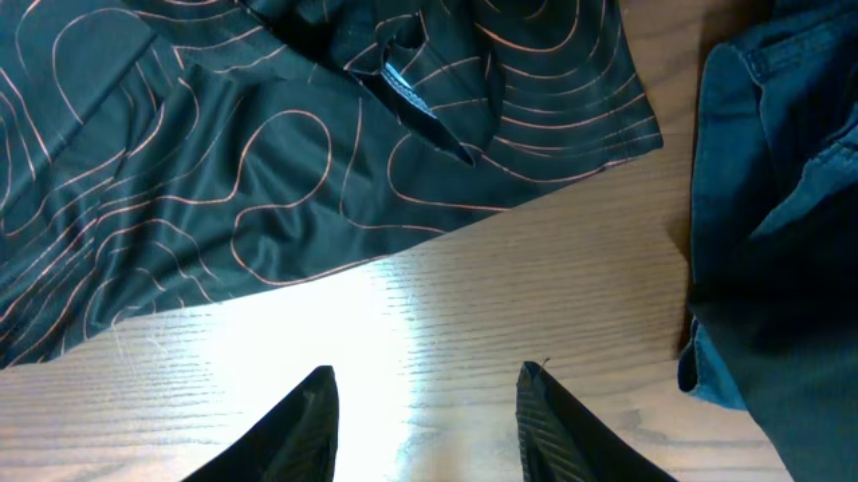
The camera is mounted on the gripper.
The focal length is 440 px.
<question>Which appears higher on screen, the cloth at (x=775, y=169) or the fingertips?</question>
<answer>The cloth at (x=775, y=169).</answer>
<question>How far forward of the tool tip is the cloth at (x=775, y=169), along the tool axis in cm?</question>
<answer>14.8 centimeters.</answer>
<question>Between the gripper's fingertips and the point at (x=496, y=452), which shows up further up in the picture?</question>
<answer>The gripper's fingertips.</answer>
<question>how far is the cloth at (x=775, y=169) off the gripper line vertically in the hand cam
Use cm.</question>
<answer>1.1 centimeters up.</answer>
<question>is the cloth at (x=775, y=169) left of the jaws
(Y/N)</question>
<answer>N.</answer>
